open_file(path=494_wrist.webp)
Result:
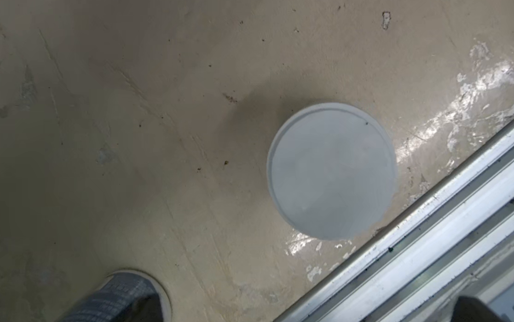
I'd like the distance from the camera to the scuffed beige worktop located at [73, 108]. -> around 251 mm
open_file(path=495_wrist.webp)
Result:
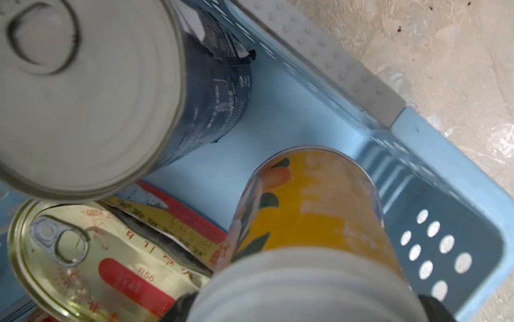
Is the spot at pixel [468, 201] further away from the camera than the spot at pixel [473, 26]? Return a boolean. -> false
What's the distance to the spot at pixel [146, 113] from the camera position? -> around 86 mm
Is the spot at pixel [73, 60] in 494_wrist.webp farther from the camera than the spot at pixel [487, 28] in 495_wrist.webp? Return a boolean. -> true
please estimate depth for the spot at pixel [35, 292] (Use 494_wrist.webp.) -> around 289 mm
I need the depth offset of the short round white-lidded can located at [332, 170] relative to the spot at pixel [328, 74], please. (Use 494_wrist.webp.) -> around -61 mm
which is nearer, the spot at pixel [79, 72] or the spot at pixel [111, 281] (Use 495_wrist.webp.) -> the spot at pixel [79, 72]
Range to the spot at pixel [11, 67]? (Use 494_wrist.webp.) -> around 254 mm
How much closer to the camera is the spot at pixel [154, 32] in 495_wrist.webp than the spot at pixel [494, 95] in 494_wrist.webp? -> 104 mm
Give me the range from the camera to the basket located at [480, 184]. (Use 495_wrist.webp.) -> around 92 mm
